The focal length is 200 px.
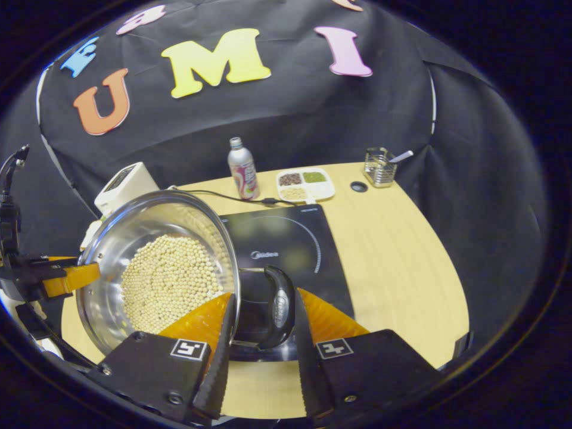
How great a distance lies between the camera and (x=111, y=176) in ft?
1.93

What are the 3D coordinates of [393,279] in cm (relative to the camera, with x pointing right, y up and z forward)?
(22.0, -14.2, 32.0)

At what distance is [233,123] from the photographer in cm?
57.4

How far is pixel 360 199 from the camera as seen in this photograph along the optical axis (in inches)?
19.75

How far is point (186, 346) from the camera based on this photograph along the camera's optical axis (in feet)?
0.19

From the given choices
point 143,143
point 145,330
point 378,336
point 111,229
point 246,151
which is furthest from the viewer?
point 143,143

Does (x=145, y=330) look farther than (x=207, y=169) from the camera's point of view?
No

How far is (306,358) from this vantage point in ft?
0.21

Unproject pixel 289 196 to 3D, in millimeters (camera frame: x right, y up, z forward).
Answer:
(11, 54, 515)

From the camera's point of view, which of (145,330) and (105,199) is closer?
(145,330)

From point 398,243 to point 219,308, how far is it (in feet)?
1.34

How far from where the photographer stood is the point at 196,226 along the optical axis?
0.703ft

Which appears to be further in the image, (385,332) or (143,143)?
(143,143)

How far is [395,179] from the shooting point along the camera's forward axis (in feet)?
2.66

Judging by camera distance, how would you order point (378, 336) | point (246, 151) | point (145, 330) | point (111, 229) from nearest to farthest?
1. point (378, 336)
2. point (145, 330)
3. point (111, 229)
4. point (246, 151)

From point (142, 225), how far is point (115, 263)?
85mm

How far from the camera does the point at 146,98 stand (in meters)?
0.41

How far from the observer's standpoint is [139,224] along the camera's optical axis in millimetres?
215

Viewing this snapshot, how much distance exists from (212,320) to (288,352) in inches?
7.84

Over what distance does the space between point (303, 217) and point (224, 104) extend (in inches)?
19.47

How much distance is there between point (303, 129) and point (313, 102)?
0.412ft

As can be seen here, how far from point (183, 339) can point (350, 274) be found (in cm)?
33.5

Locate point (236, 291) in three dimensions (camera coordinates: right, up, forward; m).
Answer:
(-0.038, -0.070, 0.138)
